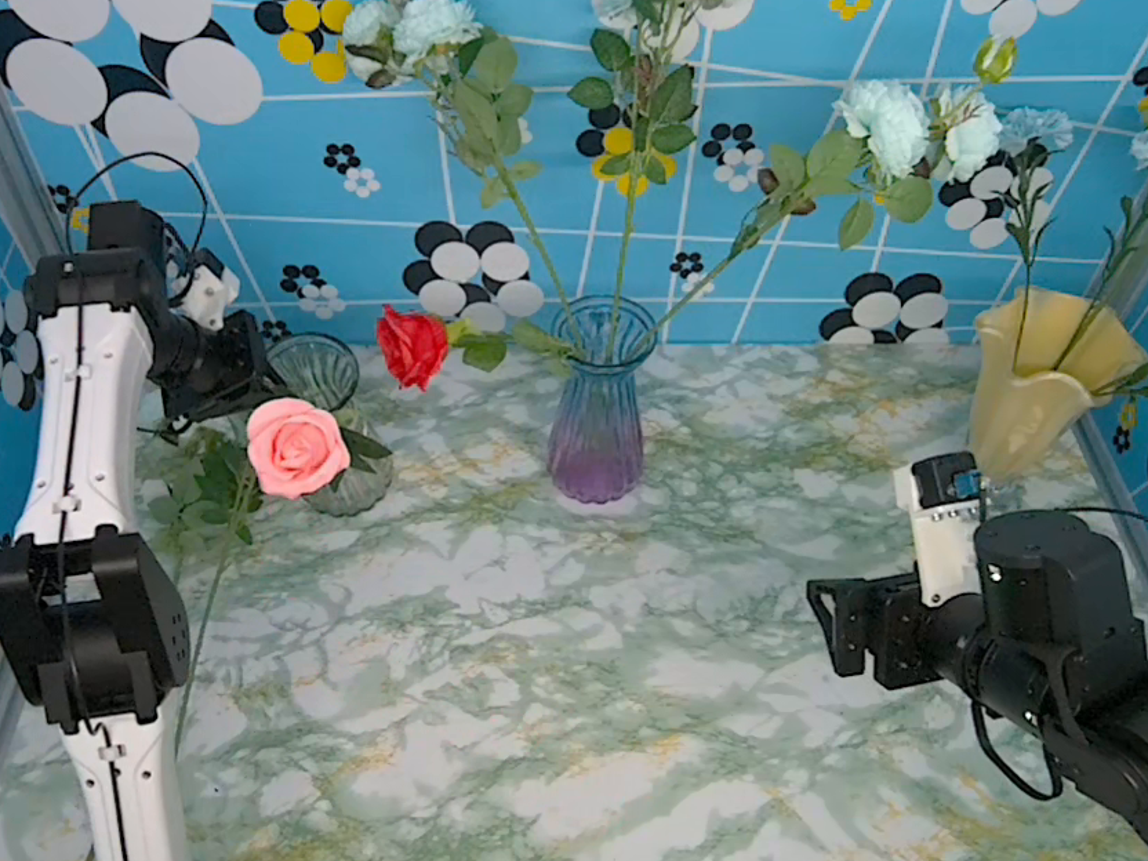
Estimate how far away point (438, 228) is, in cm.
113.1
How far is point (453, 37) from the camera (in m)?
0.854
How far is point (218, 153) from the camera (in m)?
1.054
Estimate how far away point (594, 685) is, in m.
0.964
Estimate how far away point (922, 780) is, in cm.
90.5
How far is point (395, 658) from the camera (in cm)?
98.1
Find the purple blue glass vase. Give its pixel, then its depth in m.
(599, 429), 1.077 m
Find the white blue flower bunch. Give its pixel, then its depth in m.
(889, 145), 0.752 m
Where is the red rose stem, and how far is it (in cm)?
(490, 349), 88.4 cm
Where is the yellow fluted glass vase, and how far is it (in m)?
(1039, 359), 1.001 m
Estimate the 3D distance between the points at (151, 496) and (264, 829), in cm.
39.6
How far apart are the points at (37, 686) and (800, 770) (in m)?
0.637
